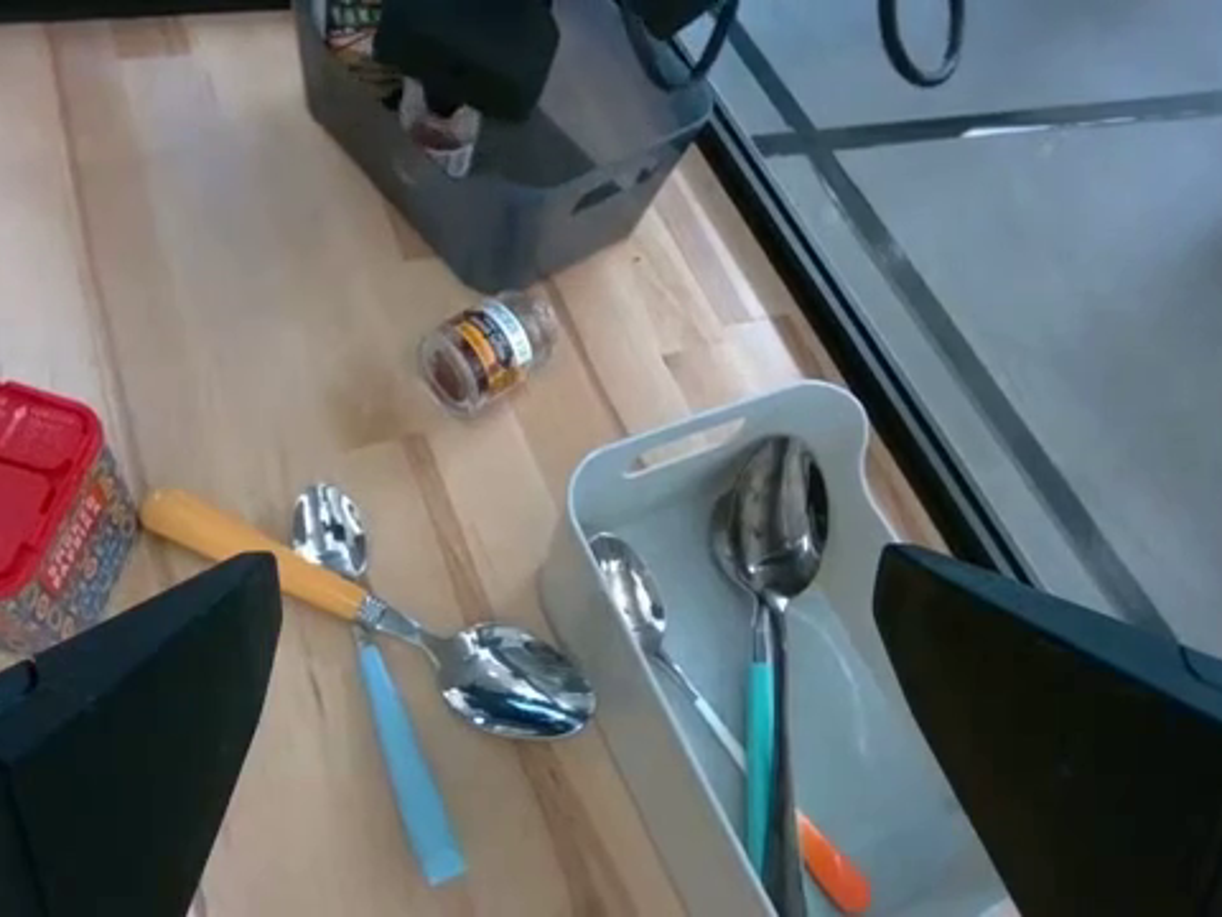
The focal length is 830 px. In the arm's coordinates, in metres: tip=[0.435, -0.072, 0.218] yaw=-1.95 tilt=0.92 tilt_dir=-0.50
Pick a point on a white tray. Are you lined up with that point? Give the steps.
White tray: at (871, 790)
Where the gripper would land, going straight down: (455, 826)
Error right in the picture: about 0.169 m
Error up in the picture: about 0.017 m
Picture right, in the arm's axes = (cos(yaw), sin(yaw)) = (cos(-1.95), sin(-1.95)) = (-0.370, -0.929)
Picture up, in the arm's axes = (-sin(yaw), cos(yaw)) = (0.929, -0.370)
Move = error right * picture right + error up * picture up = 0.169 * (-0.370, -0.929) + 0.017 * (0.929, -0.370) = (-0.047, -0.163) m
Goal = tip + move = (0.435, -0.072) + (-0.047, -0.163) = (0.388, -0.235) m
Distance to move = sqrt((-0.047)^2 + (-0.163)^2) = 0.170 m
Lined up (within 0.02 m)? 0.170 >= 0.02, so no
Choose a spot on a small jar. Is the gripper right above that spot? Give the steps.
Small jar: at (487, 345)
Where the gripper would land, going straight down: (455, 826)
Error right in the picture: about 0.001 m
Error up in the picture: about 0.186 m
Picture right, in the arm's axes = (cos(yaw), sin(yaw)) = (cos(-1.95), sin(-1.95)) = (-0.370, -0.929)
Picture up, in the arm's axes = (-sin(yaw), cos(yaw)) = (0.929, -0.370)
Move = error right * picture right + error up * picture up = 0.001 * (-0.370, -0.929) + 0.186 * (0.929, -0.370) = (0.172, -0.070) m
Goal = tip + move = (0.435, -0.072) + (0.172, -0.070) = (0.607, -0.142) m
Distance to move = sqrt(0.172^2 + (-0.070)^2) = 0.186 m
Lined up (within 0.02 m)? 0.186 >= 0.02, so no
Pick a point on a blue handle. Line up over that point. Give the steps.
Blue handle: at (431, 836)
Where the gripper would land, going straight down: (455, 826)
Error right in the picture: about -0.010 m
Error up in the picture: about -0.005 m
Picture right, in the arm's axes = (cos(yaw), sin(yaw)) = (cos(-1.95), sin(-1.95)) = (-0.370, -0.929)
Picture up, in the arm's axes = (-sin(yaw), cos(yaw)) = (0.929, -0.370)
Move = error right * picture right + error up * picture up = -0.010 * (-0.370, -0.929) + (-0.005) * (0.929, -0.370) = (-0.001, 0.011) m
Goal = tip + move = (0.435, -0.072) + (-0.001, 0.011) = (0.434, -0.061) m
Distance to move = sqrt((-0.001)^2 + 0.011^2) = 0.011 m
Lined up before the move (within 0.02 m)? 0.011 < 0.02, so yes
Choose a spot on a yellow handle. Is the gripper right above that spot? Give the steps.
Yellow handle: at (182, 518)
Where the gripper would land, going straight down: (455, 826)
Error right in the picture: about -0.113 m
Error up in the picture: about 0.105 m
Picture right, in the arm's axes = (cos(yaw), sin(yaw)) = (cos(-1.95), sin(-1.95)) = (-0.370, -0.929)
Picture up, in the arm's axes = (-sin(yaw), cos(yaw)) = (0.929, -0.370)
Move = error right * picture right + error up * picture up = -0.113 * (-0.370, -0.929) + 0.105 * (0.929, -0.370) = (0.139, 0.066) m
Goal = tip + move = (0.435, -0.072) + (0.139, 0.066) = (0.574, -0.006) m
Distance to move = sqrt(0.139^2 + 0.066^2) = 0.154 m
Lined up (within 0.02 m)? 0.154 >= 0.02, so no
